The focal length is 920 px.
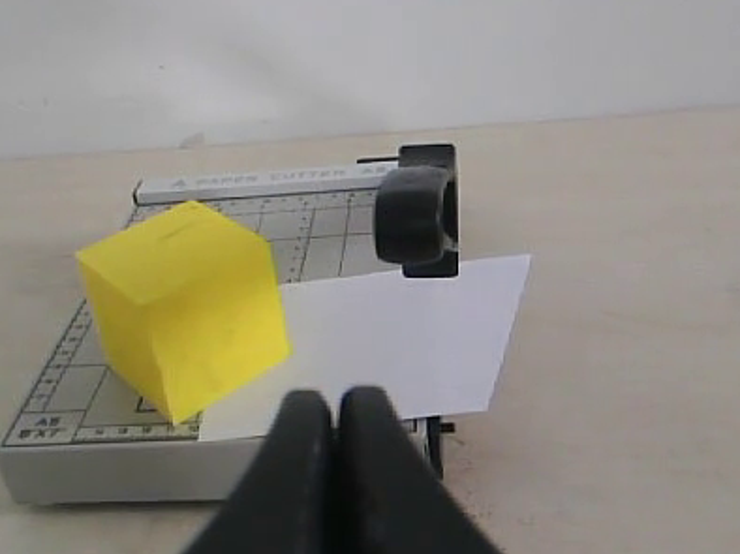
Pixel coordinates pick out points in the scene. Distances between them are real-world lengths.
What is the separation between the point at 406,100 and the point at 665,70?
0.599 ft

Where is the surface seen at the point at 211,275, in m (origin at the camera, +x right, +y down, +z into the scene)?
(-0.063, -0.001, 0.368)

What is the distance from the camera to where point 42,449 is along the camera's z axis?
1.262 ft

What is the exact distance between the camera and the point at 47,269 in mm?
585

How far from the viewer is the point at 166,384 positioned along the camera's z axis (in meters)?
0.373

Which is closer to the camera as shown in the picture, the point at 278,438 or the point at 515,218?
the point at 278,438

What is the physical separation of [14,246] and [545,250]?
34.8 cm

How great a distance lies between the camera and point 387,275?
0.459m

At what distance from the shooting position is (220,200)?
549 mm

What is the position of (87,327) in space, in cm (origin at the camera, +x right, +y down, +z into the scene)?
(-13.8, 2.5, 45.2)

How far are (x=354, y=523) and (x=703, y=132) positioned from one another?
23.83 inches

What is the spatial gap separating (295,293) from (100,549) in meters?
0.144

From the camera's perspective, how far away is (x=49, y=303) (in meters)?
0.550

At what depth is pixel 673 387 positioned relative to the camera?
1.405ft

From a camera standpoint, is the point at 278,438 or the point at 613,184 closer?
the point at 278,438

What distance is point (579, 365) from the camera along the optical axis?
0.449 meters

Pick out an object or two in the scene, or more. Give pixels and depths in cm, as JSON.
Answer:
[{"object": "small grey gridded trimmer", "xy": [79, 397], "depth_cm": 40.9}, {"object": "yellow cube", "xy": [185, 307], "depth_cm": 36.3}, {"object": "white paper", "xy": [406, 331], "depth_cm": 42.0}]

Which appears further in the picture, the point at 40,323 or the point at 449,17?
the point at 449,17
